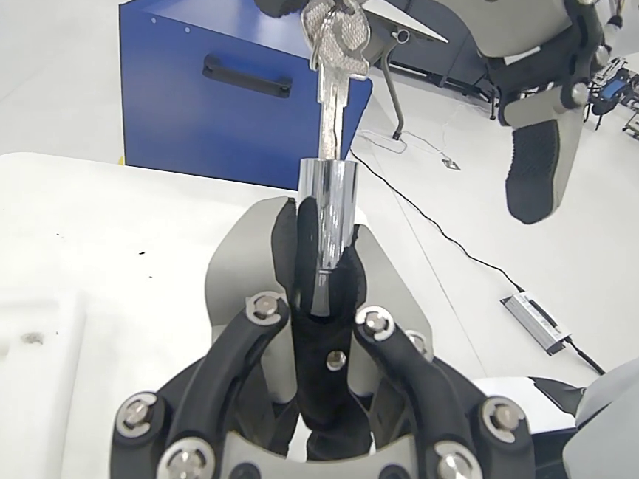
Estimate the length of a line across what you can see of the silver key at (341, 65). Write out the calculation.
Actual size ≈ 1.7 cm
Edge pixels: (315, 69), (367, 63)
Size in pixels = √((367 - 315)² + (69 - 63)²) = 52 px
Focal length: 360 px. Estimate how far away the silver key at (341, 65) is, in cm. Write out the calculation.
Distance = focal length · actual size / size in pixels = 360 · 1.7 / 52 = 11.8 cm
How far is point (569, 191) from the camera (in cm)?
305.8
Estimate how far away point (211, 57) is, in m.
0.551
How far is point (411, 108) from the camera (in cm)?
341.2
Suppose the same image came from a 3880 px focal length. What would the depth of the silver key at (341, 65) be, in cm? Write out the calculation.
Distance = focal length · actual size / size in pixels = 3880 · 1.7 / 52 = 126.8 cm
